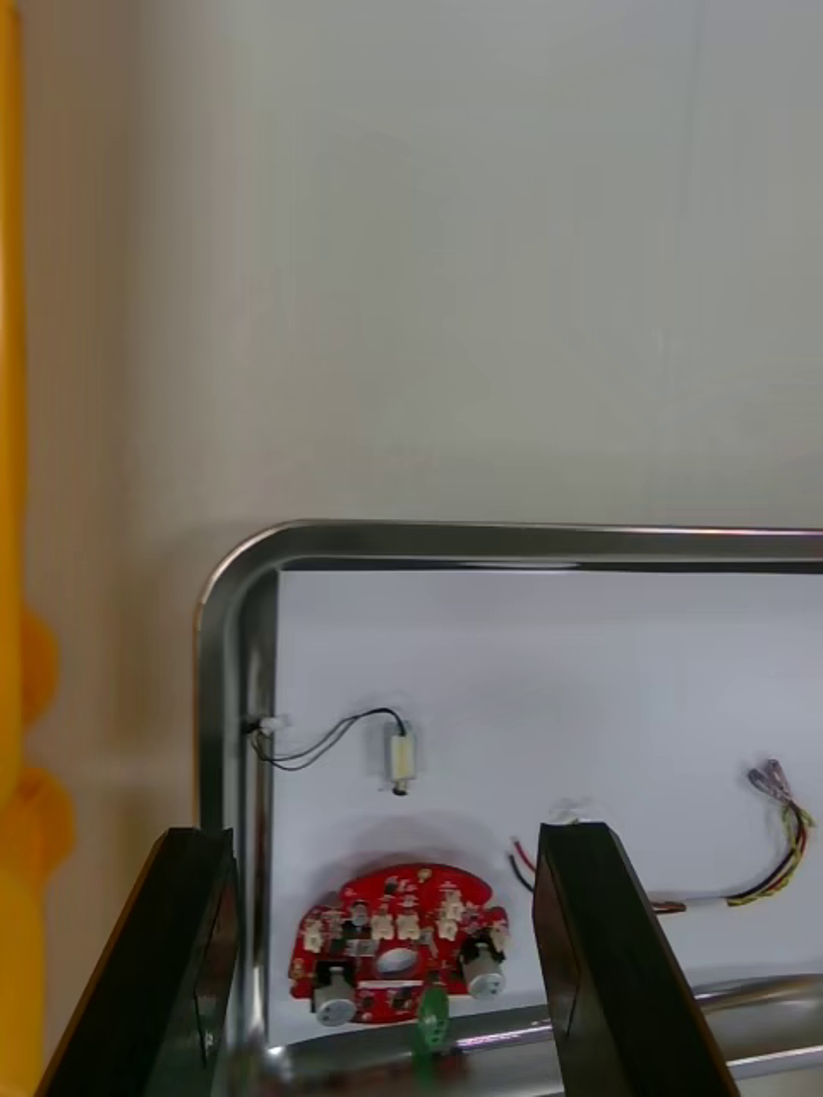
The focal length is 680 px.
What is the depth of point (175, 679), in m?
0.25
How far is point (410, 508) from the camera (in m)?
0.26
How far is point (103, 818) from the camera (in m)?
0.26
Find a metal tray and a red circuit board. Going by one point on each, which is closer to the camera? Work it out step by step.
Metal tray: pixel (235, 638), depth ≈ 23.5 cm
Red circuit board: pixel (427, 912), depth ≈ 27.6 cm
Depths: 23.5 < 27.6
Closer to the camera: metal tray
